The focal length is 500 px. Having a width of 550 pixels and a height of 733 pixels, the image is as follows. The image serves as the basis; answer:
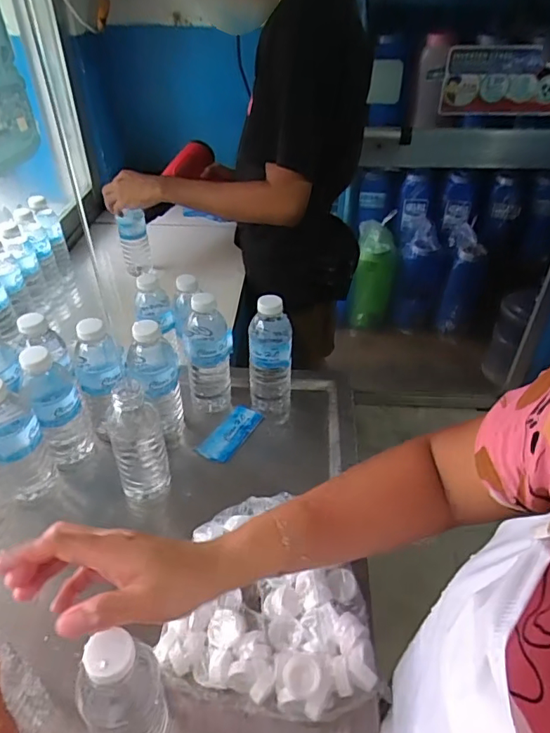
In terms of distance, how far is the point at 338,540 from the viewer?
400 mm

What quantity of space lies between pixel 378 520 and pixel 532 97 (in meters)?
1.28

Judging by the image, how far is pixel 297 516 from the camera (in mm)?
399

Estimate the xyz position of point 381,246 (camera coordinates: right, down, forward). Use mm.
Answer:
(455, -516, 2157)

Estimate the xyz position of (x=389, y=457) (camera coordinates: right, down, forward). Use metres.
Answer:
(0.097, 0.077, 0.428)

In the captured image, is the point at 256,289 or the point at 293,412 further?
the point at 256,289

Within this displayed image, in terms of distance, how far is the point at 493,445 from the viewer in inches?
14.01

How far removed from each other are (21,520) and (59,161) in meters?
0.98

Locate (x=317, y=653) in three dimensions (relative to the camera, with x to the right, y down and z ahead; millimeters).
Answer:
(38, 259, 457)

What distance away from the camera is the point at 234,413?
71.6cm

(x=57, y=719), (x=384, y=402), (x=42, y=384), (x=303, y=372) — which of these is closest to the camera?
(x=57, y=719)

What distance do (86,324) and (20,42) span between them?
35.26 inches

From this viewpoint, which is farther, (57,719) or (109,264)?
(109,264)

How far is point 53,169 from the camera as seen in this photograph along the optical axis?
1.25m

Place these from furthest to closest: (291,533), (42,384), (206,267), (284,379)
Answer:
(206,267)
(284,379)
(42,384)
(291,533)

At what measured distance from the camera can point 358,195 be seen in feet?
7.58

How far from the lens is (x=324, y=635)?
0.47 m

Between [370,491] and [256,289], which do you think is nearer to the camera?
[370,491]

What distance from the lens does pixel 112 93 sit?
130.1 cm

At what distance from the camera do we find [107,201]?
949 millimetres

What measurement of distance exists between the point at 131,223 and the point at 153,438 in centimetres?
59.1

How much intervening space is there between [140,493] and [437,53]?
193.3 cm

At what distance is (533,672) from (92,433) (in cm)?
55.5
